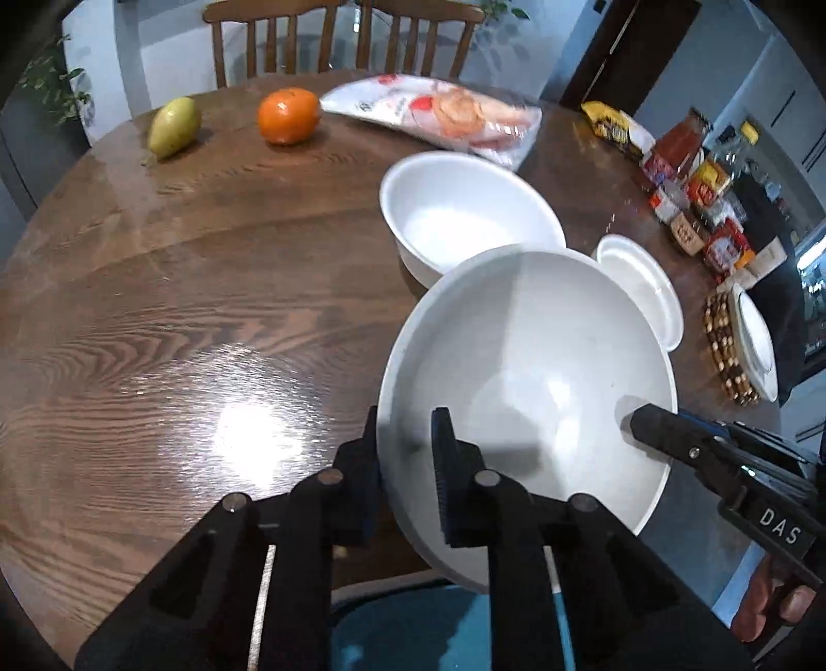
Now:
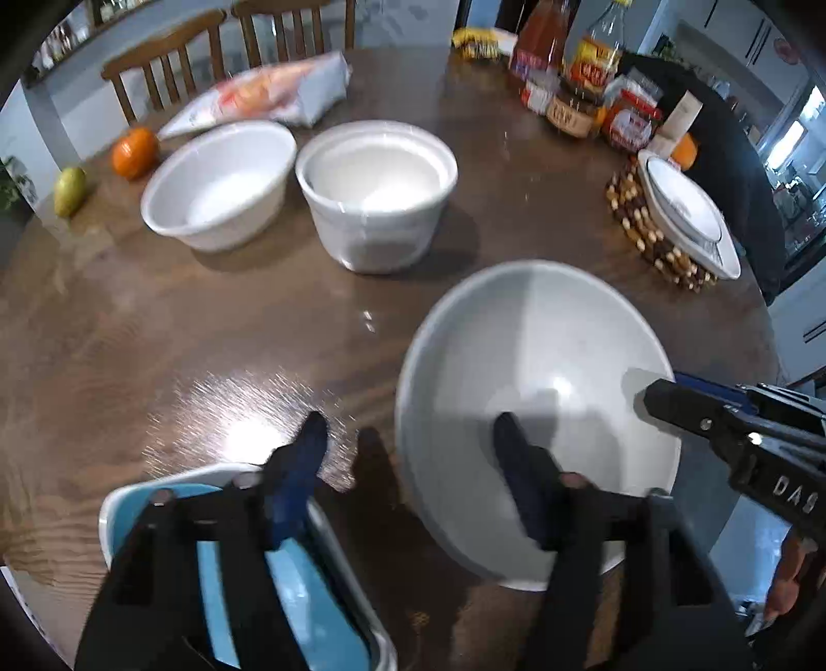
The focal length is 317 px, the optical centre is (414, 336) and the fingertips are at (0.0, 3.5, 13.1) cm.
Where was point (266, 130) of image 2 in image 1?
[510, 179]
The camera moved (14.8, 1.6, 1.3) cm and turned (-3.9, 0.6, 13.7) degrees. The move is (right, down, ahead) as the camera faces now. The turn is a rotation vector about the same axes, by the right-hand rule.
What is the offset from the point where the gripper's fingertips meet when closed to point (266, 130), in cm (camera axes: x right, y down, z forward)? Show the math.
Match in image 1: (510, 179)
Lens distortion: too large to triangulate
Estimated depth: about 17.8 cm
Right of the camera: about -10.9 cm
Down from the camera: about -15.2 cm
From the fingertips = (right, down, depth) - fingertips = (-10.9, -15.2, 17.8) - (0.0, 3.5, 13.1) = (-10.9, -18.7, 4.7) cm
Would closing now pinch that exact spot? no
